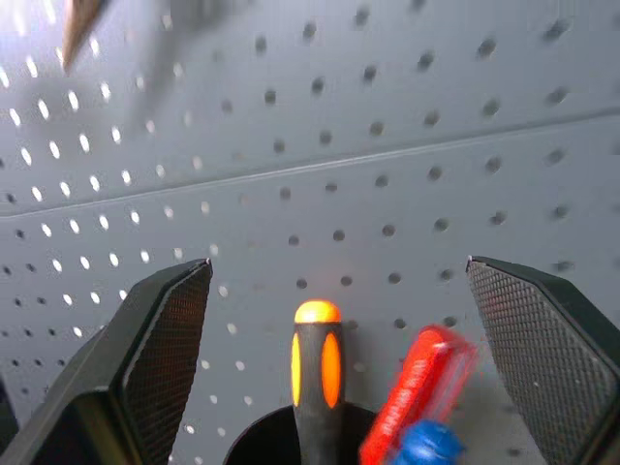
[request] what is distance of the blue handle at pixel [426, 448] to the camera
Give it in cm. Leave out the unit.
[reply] 13.7
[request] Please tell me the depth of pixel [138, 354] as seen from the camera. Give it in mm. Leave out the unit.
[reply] 63
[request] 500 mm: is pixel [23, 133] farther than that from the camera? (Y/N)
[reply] N
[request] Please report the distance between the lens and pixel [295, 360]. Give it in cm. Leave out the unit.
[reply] 19.4
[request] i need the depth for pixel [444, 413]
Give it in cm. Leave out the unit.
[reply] 15.3
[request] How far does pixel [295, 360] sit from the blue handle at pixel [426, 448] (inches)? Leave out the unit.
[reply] 3.0
